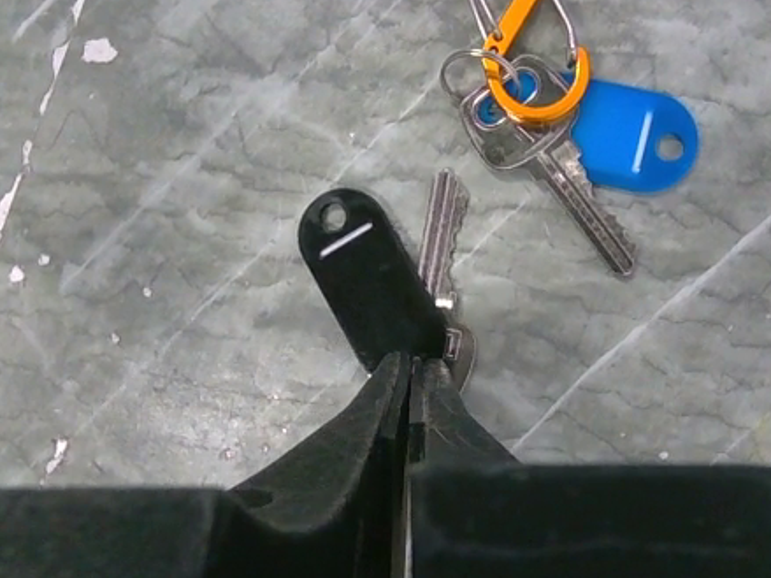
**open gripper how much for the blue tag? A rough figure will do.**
1 in.

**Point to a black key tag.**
(367,273)

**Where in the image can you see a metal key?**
(438,250)

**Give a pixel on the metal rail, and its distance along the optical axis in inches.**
I can't find the metal rail in this picture.

